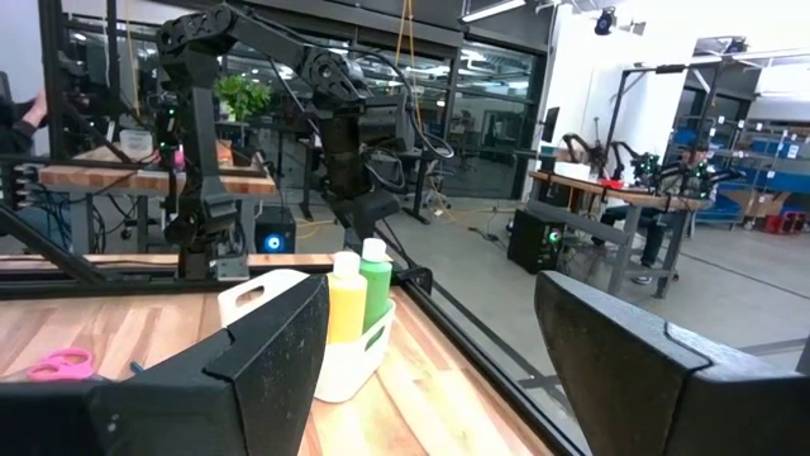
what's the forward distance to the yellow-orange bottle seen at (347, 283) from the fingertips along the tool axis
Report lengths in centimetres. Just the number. 29.2
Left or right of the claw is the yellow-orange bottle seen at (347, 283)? left
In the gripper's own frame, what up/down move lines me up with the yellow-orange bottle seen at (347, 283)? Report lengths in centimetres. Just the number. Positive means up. -15.2
